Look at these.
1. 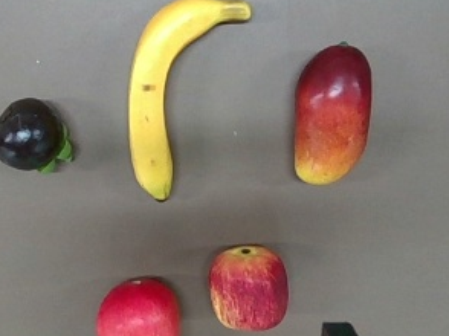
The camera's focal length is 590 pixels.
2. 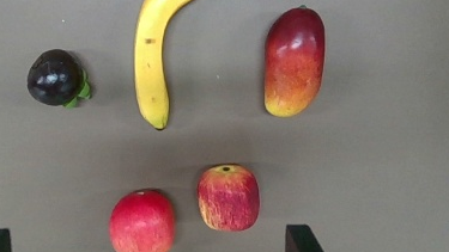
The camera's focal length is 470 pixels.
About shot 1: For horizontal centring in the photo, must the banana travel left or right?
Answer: right
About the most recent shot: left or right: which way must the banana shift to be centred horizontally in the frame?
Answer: right
